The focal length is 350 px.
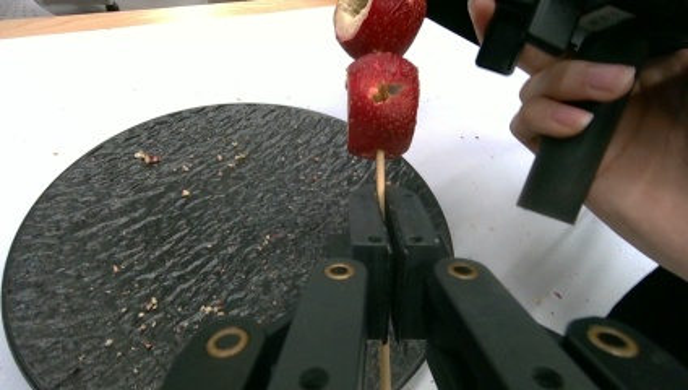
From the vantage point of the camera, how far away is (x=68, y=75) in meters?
0.28

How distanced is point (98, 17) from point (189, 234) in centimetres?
34.8

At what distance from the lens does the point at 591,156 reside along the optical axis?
0.446 ft

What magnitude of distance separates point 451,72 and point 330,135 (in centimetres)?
22.4

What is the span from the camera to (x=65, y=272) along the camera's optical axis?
0.496 ft

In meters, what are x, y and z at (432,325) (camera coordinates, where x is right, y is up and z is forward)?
(0.018, -0.027, 0.073)

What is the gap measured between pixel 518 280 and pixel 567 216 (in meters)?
0.08

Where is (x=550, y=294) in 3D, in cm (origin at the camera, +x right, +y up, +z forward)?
(12.2, -5.9, 20.7)

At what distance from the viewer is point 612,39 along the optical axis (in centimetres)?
13.0

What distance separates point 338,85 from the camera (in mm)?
339

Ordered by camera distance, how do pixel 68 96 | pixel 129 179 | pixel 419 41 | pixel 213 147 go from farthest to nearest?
pixel 419 41
pixel 68 96
pixel 213 147
pixel 129 179

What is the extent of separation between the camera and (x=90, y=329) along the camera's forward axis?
0.451ft

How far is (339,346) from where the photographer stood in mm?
53

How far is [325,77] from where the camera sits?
0.34 metres

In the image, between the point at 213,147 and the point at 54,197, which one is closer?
the point at 54,197

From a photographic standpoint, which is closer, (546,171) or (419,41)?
(546,171)

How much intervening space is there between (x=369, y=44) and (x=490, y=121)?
0.28m
